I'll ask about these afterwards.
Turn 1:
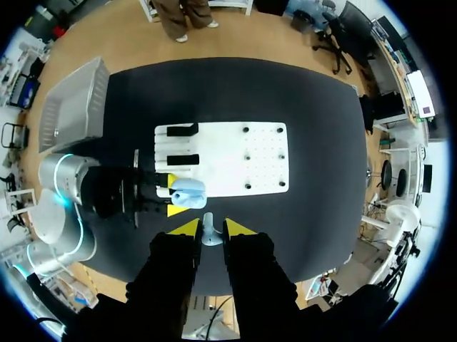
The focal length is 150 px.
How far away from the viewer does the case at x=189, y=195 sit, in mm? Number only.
205

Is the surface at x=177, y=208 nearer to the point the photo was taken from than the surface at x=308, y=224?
yes

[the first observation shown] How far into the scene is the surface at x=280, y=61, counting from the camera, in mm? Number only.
1082

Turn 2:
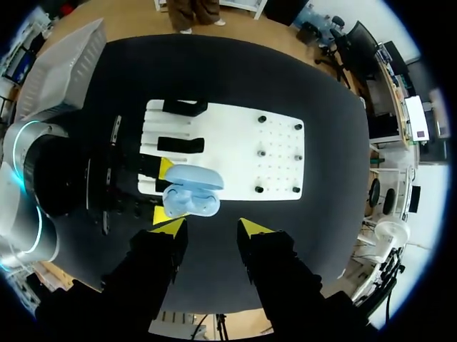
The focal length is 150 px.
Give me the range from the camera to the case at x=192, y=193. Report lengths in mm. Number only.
125

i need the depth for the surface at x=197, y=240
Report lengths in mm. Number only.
241

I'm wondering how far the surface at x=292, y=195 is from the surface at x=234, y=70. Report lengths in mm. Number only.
269

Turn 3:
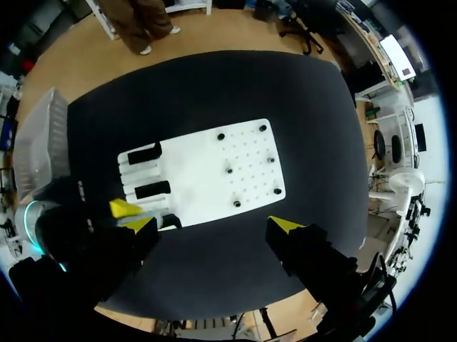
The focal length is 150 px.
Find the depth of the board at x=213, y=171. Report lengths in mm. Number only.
259

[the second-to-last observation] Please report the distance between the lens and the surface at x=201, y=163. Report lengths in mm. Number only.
235

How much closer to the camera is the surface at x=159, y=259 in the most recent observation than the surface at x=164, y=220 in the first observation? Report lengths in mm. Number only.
70

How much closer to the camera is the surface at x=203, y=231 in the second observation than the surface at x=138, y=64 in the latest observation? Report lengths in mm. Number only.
760

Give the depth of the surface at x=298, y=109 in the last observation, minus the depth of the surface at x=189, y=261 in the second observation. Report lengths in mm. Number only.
47

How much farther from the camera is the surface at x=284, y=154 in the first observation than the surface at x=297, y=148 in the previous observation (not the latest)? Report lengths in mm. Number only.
57

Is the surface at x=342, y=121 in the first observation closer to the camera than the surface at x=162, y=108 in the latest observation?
no

